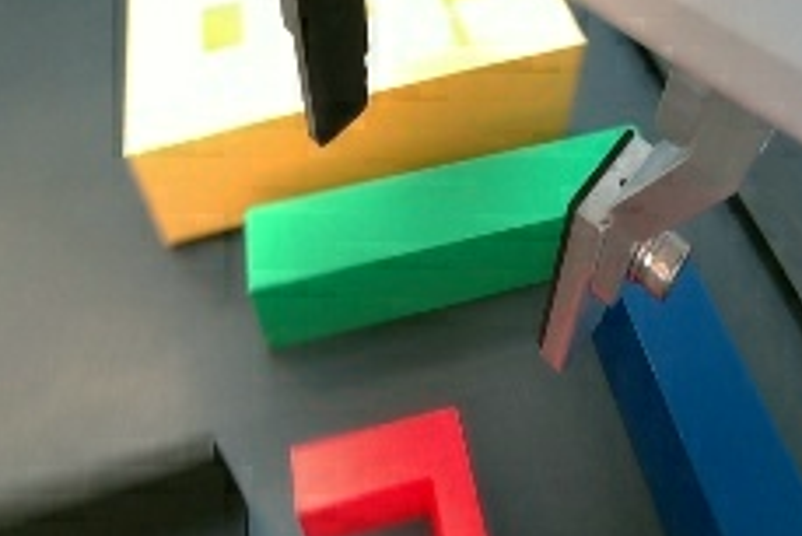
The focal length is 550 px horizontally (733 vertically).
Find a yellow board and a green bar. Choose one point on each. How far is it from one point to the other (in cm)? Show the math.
Yellow board: pixel (471, 54), depth ≈ 27.6 cm
Green bar: pixel (372, 253), depth ≈ 24.4 cm
Gap in the image plane ≈ 9.2 cm
Depth gap = 27.6 - 24.4 = 3.2 cm
Straight-line distance = √(gap in the image plane² + depth gap²) = √(9.2² + 3.2²) = 9.7 cm
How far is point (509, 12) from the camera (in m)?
0.291
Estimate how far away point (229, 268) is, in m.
0.288
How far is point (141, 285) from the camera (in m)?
0.283
